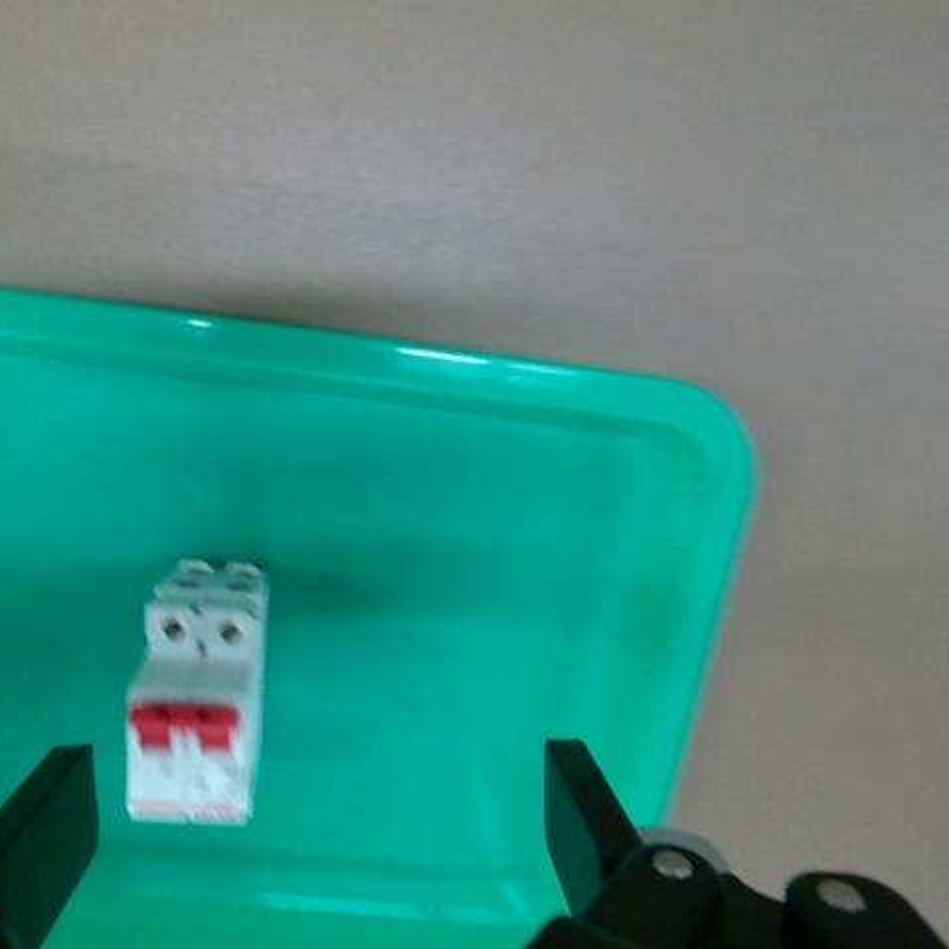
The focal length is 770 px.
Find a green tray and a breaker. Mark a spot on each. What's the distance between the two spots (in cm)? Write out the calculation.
Green tray: at (495, 538), depth ~ 28.1 cm
Breaker: at (192, 726), depth ~ 22.0 cm
Offset across the image ~ 10.9 cm
Depth offset = 28.1 - 22.0 = 6.1 cm
Total distance = sqrt(offset across the image**2 + depth offset**2) = sqrt(10.9**2 + 6.1**2) = 12.5 cm
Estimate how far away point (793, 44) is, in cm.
24.2
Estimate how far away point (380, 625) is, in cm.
28.8
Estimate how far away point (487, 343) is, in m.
0.264
